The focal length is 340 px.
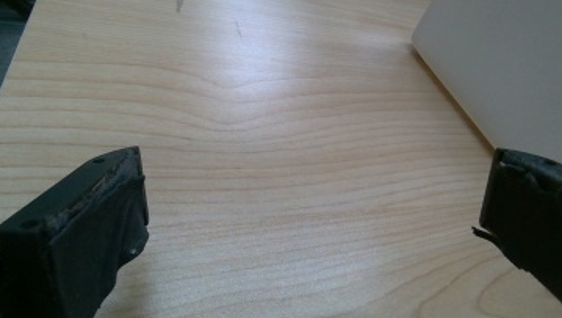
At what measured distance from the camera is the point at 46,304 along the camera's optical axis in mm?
60

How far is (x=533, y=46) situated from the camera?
0.698ft

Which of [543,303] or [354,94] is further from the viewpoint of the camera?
[354,94]

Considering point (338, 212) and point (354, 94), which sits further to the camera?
point (354, 94)

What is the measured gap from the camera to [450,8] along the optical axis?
10.69 inches

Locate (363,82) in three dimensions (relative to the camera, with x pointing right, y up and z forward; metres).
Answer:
(0.065, 0.060, 0.266)

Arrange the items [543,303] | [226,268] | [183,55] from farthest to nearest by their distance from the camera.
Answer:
[183,55] > [543,303] > [226,268]

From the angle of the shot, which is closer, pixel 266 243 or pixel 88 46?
pixel 266 243

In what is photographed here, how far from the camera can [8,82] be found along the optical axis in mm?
174

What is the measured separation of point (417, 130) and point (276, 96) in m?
0.10

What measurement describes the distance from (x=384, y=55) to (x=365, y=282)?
0.705 feet

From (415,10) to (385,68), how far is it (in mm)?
163

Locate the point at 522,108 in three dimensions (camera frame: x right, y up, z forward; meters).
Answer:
(0.159, 0.033, 0.222)

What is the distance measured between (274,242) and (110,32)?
6.89 inches

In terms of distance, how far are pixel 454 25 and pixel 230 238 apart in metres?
0.24

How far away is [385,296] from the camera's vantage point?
15.6cm

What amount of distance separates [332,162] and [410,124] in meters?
0.08

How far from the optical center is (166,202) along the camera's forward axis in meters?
0.15

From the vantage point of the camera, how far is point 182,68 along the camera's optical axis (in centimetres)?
21.8

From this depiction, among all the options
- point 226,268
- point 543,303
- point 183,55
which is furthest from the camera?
point 183,55

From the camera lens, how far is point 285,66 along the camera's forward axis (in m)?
0.25

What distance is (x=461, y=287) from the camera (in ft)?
0.56

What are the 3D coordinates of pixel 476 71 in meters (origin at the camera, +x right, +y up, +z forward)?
(0.145, 0.065, 0.251)
